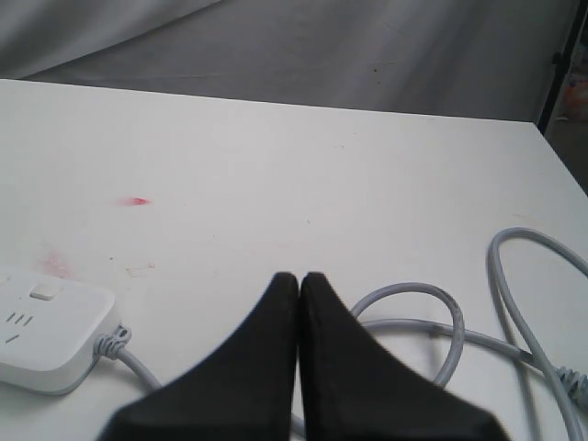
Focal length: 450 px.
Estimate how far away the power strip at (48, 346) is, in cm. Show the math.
Actual size ≈ 7.3 cm
Edge pixels: (38, 392), (63, 280)
Apparent size = √((63 - 38)² + (392 - 280)²) = 115 px
Distance = focal length · actual size / apparent size = 450 · 7.3 / 115 = 28.6 cm
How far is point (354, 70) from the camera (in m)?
1.219
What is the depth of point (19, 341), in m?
0.276
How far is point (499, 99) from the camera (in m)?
1.220
